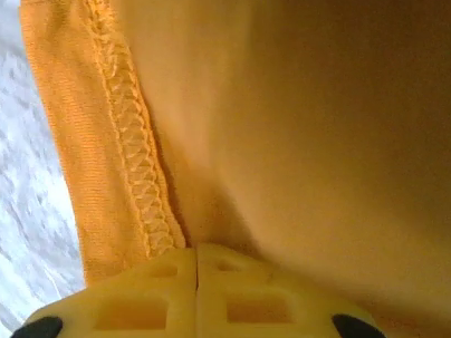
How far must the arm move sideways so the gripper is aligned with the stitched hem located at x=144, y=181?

11 millimeters to the left

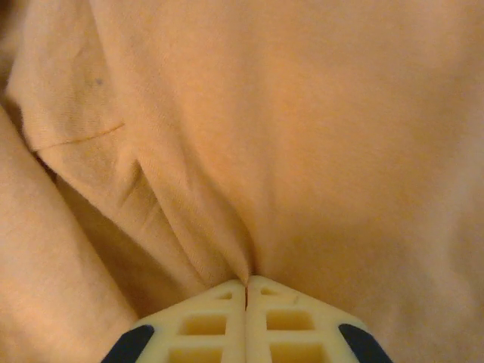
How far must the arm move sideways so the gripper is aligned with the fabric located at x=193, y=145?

16 millimeters to the left

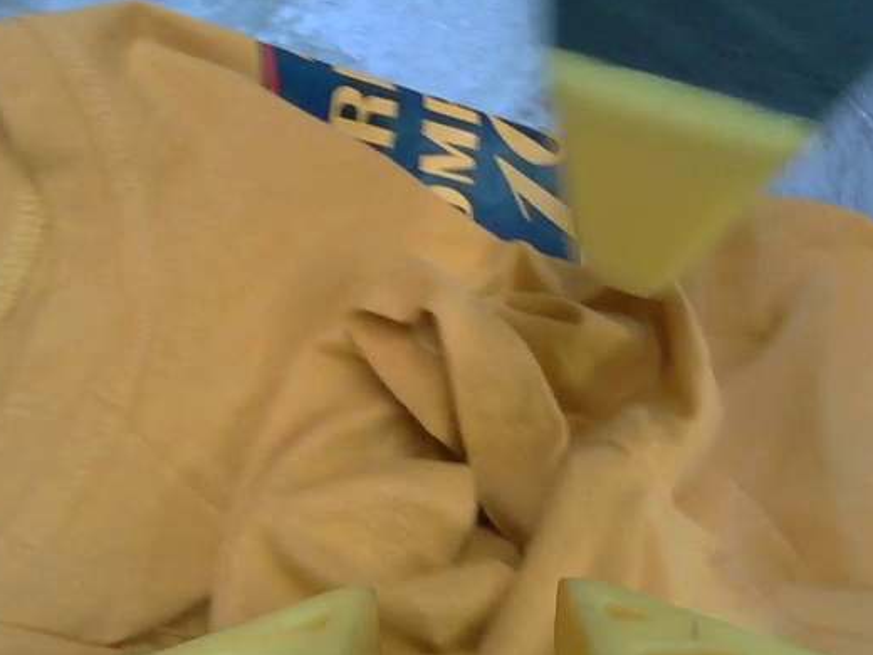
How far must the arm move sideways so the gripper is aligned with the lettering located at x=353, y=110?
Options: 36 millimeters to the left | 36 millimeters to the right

36 millimeters to the left

